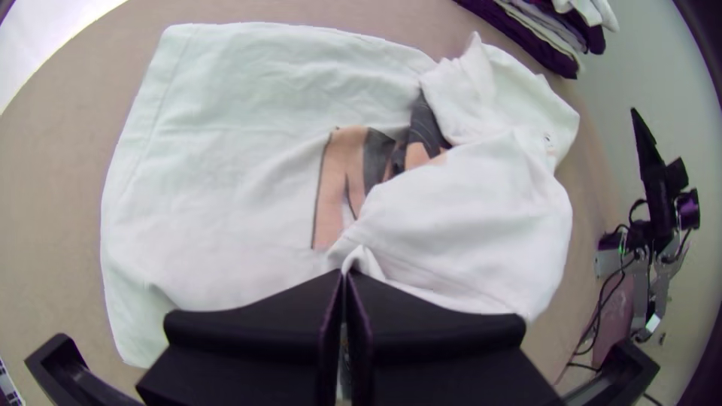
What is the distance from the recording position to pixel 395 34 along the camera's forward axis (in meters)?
0.23

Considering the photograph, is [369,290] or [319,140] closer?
[369,290]

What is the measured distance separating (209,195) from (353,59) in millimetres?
148

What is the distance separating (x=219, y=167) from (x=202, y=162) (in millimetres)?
12

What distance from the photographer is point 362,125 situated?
187 millimetres

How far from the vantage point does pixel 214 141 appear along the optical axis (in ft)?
0.50

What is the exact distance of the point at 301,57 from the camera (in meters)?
0.17

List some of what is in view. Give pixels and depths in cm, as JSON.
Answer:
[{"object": "t-shirt", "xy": [226, 210], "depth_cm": 14.4}]

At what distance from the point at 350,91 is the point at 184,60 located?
0.13 metres

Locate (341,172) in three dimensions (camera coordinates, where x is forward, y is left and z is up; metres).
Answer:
(0.178, 0.001, 0.024)

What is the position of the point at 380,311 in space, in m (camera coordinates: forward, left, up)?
(0.056, -0.009, -0.024)

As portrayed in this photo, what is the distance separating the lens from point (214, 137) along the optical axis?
153 mm

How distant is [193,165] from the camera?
0.476 ft

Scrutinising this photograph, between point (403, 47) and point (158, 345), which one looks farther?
point (403, 47)

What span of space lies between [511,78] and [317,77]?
0.22m

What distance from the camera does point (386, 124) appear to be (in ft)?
0.63

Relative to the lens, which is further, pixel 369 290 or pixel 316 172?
pixel 316 172

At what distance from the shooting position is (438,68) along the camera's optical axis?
20.2 cm
